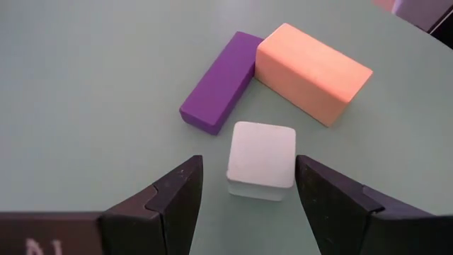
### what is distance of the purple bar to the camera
The camera is 14 centimeters from the purple bar.

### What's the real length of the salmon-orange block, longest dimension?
About 6 centimeters.

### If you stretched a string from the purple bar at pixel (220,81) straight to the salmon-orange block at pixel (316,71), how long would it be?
It comes to 5 centimeters.

